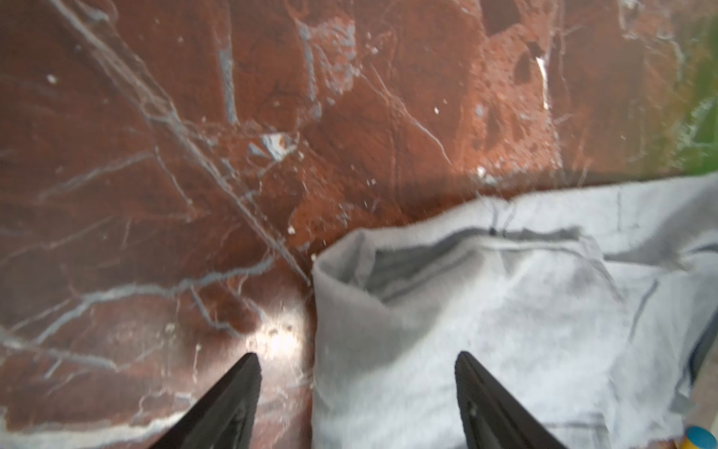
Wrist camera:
[request] Lateral shift needed to align the end effector with the grey cloth at <567, 284> (millimeters)?
[reply] From here, 128 mm right.
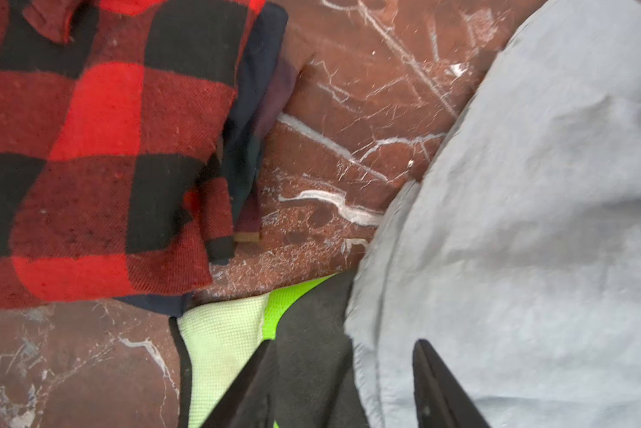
[request] Lateral shift needed to align the end effector with the red-and-black plaid shirt at <90, 29> (millimeters)?
[reply] From here, 120 mm left.
